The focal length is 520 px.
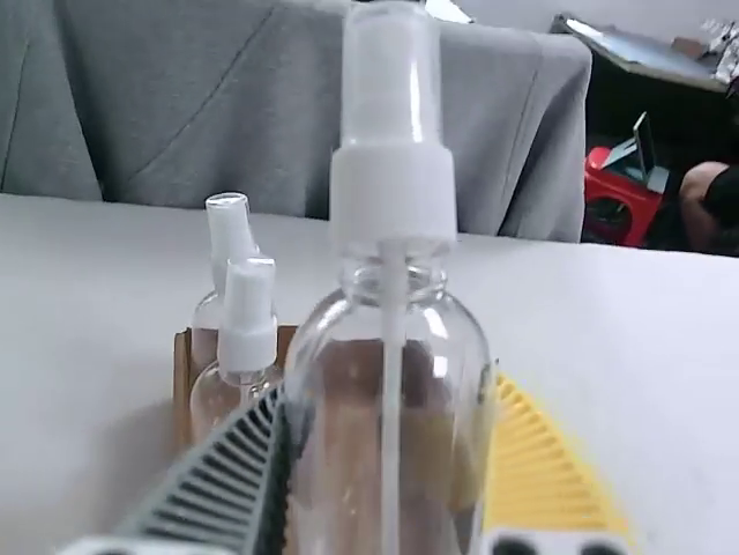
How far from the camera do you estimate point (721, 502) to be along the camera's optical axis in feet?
1.13

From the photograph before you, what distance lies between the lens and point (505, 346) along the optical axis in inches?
16.90

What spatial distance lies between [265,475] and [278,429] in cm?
1.2

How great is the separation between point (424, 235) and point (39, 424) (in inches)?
12.47

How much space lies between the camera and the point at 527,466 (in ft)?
0.29

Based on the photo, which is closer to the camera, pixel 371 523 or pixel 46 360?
pixel 371 523

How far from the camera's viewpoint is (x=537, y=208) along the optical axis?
0.60m

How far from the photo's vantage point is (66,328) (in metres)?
0.37

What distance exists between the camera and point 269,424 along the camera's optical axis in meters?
0.10

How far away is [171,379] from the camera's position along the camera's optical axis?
351 mm

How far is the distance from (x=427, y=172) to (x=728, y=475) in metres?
0.40

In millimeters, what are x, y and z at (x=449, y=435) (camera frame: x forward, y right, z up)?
(96, 14, -29)

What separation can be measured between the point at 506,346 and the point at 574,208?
0.833ft

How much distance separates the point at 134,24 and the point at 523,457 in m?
0.48

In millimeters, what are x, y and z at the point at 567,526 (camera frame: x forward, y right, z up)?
(78, 29, -37)

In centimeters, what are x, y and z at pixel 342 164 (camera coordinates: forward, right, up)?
(9.2, -0.5, 2.0)

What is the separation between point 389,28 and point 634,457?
37.0 cm

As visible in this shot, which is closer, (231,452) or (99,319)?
(231,452)

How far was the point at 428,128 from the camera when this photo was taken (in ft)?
0.30

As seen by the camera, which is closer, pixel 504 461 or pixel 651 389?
pixel 504 461

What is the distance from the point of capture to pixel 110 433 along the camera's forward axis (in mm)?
314
